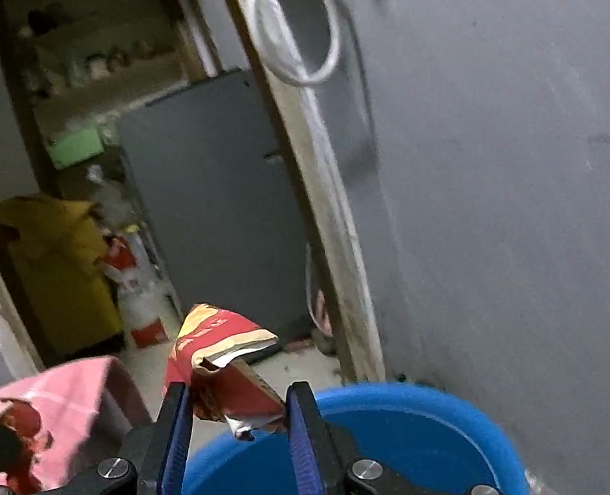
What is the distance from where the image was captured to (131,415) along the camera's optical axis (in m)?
0.365

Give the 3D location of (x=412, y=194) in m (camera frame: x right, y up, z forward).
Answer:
(0.203, 0.100, 0.727)

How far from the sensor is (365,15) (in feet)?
2.012

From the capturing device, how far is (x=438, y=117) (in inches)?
22.73

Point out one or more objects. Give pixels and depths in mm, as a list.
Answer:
- blue basin (480, 435): 225 mm
- pink checked cloth (80, 397): 275 mm
- crumpled red wrapper (226, 371): 102 mm

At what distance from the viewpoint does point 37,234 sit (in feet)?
4.421

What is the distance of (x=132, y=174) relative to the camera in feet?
3.182

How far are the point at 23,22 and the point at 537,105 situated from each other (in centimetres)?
224.0

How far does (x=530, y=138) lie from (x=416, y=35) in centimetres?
23.7

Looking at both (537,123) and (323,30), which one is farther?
(323,30)

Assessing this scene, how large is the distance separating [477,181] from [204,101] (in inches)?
30.38

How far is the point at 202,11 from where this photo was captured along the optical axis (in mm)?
1583

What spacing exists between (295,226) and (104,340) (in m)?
1.034

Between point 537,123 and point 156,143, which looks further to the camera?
point 156,143

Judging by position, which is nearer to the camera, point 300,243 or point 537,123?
point 537,123

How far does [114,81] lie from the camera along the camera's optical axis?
1.689 metres

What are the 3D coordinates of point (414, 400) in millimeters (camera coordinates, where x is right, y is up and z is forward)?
(89, -115, 287)

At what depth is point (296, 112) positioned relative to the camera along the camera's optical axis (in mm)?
759
